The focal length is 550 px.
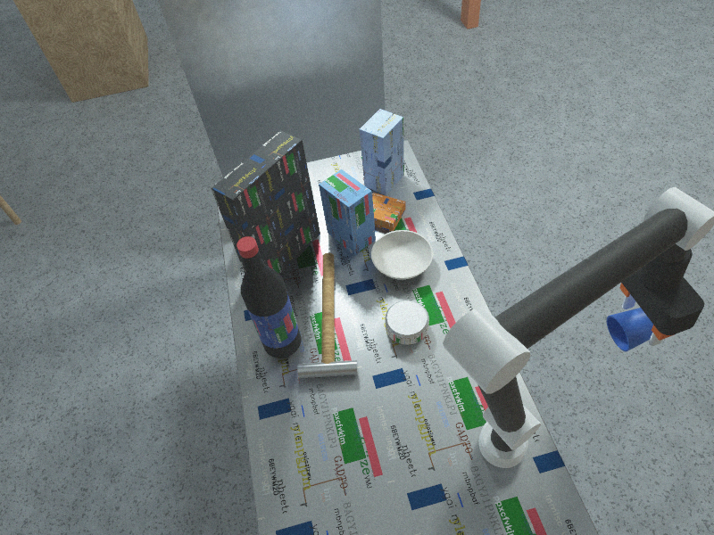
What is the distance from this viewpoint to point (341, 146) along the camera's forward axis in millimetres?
1735

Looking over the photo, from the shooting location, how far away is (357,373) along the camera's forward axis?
1019 millimetres

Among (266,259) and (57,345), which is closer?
(266,259)

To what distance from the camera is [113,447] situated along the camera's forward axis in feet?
5.359

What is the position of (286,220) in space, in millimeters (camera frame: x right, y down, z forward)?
(-143, -95, 1117)

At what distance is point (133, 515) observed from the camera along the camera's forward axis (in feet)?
4.950

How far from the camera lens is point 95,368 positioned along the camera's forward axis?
180.3 centimetres

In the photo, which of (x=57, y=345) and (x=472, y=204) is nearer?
(x=57, y=345)

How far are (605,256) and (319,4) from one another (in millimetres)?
1053

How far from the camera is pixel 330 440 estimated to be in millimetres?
958

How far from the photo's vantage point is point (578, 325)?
1761 millimetres

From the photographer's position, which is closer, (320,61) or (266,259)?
(266,259)

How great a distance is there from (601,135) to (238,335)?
187.3 cm

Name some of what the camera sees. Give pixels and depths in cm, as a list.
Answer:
- bowl (402, 254): 119.4 cm
- box (270, 201): 104.5 cm

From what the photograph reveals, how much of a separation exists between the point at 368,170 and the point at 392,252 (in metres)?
0.219

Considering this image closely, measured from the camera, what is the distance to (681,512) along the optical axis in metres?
1.409

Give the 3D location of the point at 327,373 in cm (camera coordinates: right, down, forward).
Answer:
(-5.5, 19.6, 101.6)

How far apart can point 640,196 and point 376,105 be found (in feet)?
3.689
